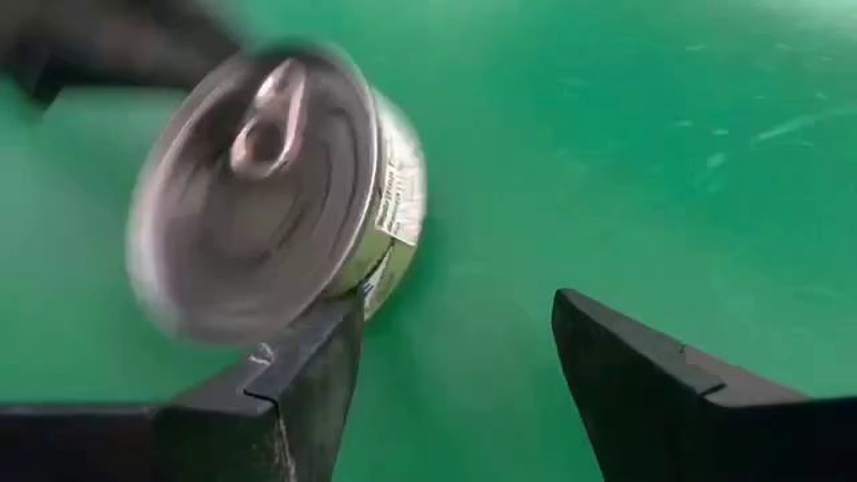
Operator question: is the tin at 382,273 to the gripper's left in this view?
yes
